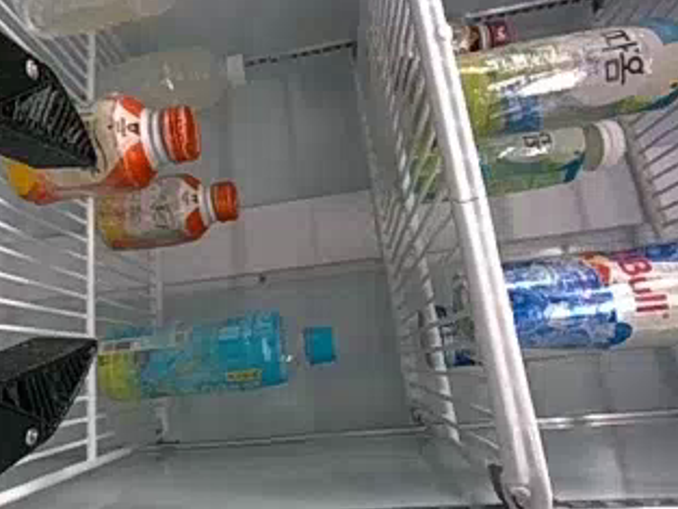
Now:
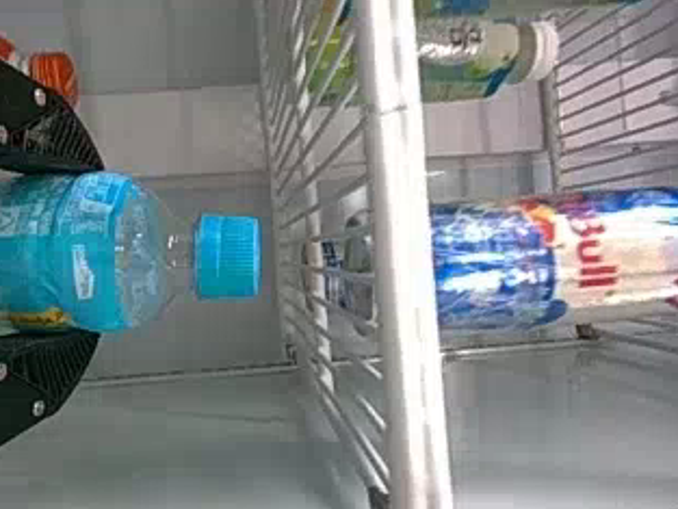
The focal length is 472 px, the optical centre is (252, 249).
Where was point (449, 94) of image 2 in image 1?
[533, 183]
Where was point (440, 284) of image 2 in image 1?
[523, 312]
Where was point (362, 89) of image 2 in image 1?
[449, 188]
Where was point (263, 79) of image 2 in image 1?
[373, 186]
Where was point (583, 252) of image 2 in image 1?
[635, 286]
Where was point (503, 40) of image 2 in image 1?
[571, 139]
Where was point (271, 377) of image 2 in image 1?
[402, 435]
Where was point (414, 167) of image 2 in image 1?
[489, 237]
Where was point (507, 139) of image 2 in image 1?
[606, 216]
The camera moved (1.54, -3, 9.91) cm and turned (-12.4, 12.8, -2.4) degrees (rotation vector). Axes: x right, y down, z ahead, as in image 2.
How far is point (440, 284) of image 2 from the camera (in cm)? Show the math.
Same point in image 1: (523, 312)
Lens distortion: small
Without the rotation = (523, 312) rotated by (12.4, -12.8, 2.4) degrees = (395, 216)
Shift in y = 216 − 284 = -68 px
Pixels from centre = 216 − 249 = -33 px
Depth = (focal length × move down − pixels from centre × move ahead) ÷ shift = (472 × (-3) − (-33) × 9.91) ÷ (-68) = (-1416 − (-327.03)) ÷ (-68) = -1088.97 ÷ (-68) = 16.0 cm
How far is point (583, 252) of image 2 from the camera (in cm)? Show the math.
Same point in image 1: (635, 286)
Lens distortion: small
Without the rotation = (635, 286) rotated by (12.4, -12.8, 2.4) degrees = (486, 197)
Shift in x = 486 − 583 = -97 px
Pixels from centre = 486 − 252 = 234 px
Depth = (focal length × move right − pixels from centre × move ahead) ÷ shift = (472 × 1.54 − 234 × 9.91) ÷ (-97) = (726.88 − 2318.94) ÷ (-97) = -1592.06 ÷ (-97) = 16.4 cm
